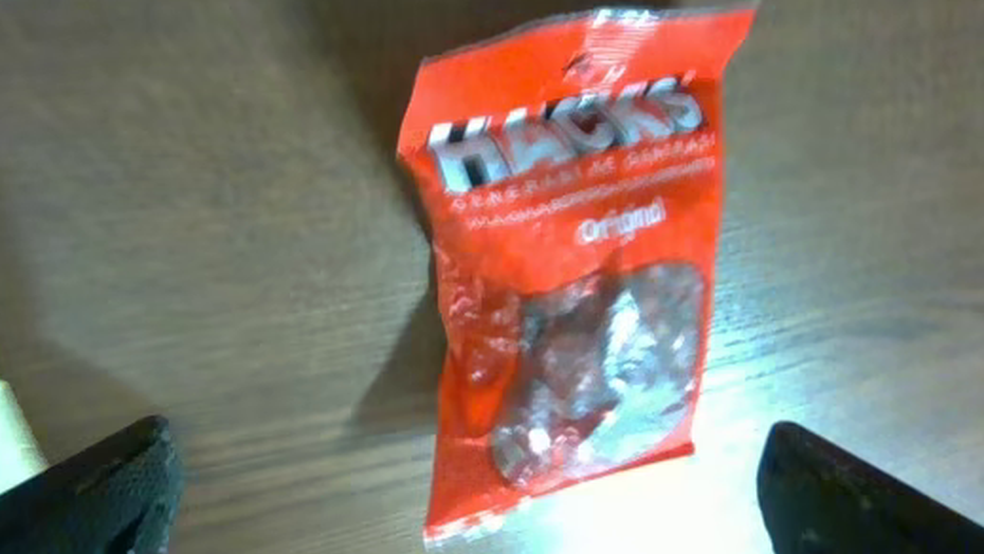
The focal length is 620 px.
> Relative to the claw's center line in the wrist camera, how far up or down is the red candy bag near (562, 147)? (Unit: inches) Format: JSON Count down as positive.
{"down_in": -0.8}
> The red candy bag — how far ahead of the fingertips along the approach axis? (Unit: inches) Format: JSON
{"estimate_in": 3.6}
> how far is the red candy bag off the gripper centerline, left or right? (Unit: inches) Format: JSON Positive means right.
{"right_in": 1.0}
